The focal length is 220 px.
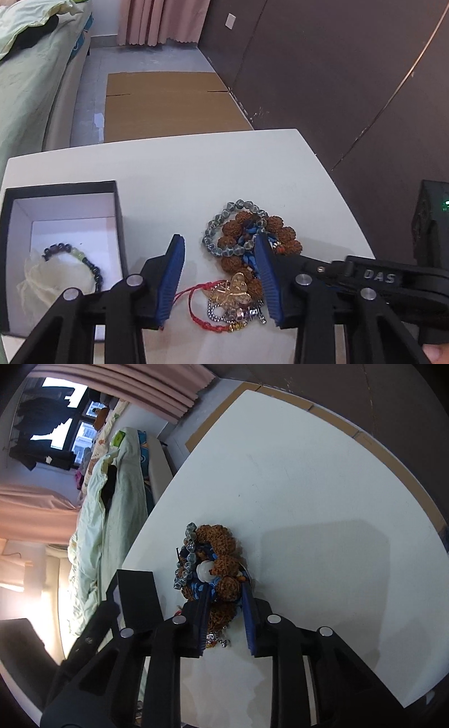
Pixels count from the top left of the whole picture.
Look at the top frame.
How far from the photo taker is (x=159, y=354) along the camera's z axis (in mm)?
136

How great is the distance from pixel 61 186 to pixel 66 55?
674 millimetres

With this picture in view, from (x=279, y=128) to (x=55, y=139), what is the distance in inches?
32.32

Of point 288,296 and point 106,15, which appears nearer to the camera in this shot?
point 288,296

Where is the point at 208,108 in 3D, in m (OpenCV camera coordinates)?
(-0.077, -0.367, 1.070)

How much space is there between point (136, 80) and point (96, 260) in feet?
3.801

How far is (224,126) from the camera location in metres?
1.023

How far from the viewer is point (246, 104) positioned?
1095mm

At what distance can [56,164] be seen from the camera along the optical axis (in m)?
0.202

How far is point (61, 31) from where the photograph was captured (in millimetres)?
437

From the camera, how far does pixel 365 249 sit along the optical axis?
0.253m

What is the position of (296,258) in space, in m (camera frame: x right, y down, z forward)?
(0.066, 0.069, 0.187)

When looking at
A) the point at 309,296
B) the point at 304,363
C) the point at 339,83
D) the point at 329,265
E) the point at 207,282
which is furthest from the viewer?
the point at 339,83

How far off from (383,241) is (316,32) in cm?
73.3

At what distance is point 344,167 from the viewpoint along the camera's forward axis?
0.650 m

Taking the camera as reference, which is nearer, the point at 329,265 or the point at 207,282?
the point at 329,265

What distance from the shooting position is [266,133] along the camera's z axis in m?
0.334

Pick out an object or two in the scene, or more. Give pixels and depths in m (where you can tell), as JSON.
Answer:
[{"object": "dark bead bracelet", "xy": [76, 256]}, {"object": "grey glass-bead bracelet", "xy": [221, 226]}, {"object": "red cord", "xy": [197, 310]}, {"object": "white table", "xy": [163, 186], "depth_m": 0.231}, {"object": "dark panelled wall", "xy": [347, 42], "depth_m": 0.520}, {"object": "brown seed-bead bracelet", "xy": [284, 236]}]
